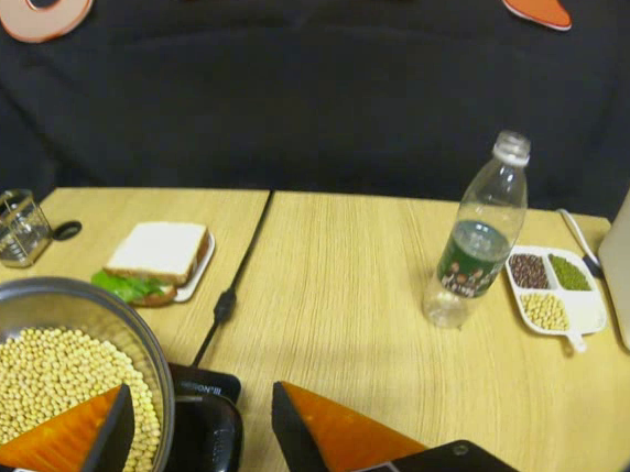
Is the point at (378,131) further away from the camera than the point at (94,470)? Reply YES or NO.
YES.
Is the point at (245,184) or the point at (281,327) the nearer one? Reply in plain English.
That would be the point at (281,327).
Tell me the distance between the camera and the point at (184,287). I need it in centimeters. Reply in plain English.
Maybe 31.4 centimetres.
